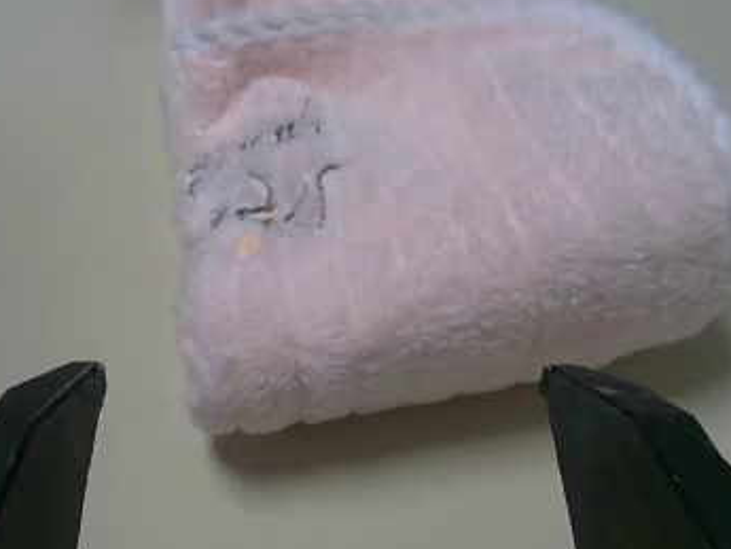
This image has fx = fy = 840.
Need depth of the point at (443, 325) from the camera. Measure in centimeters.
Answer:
16.5 centimeters.
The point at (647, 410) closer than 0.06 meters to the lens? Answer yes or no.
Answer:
No.
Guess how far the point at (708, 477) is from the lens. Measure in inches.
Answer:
3.6 inches.
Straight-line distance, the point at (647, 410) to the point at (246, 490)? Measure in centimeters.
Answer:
9.2 centimeters.
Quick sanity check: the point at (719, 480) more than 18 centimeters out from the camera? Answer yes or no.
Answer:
No.
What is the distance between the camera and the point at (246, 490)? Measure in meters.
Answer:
0.169 meters.
